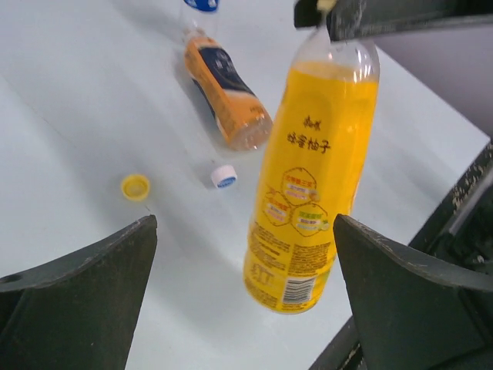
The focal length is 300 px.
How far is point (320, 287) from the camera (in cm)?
22.2
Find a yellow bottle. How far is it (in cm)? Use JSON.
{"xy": [316, 152], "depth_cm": 16.2}
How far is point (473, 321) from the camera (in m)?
0.057
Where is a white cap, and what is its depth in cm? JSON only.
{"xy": [223, 176], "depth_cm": 35.5}
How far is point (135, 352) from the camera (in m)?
0.265
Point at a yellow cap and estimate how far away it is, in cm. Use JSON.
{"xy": [135, 185], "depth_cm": 34.4}
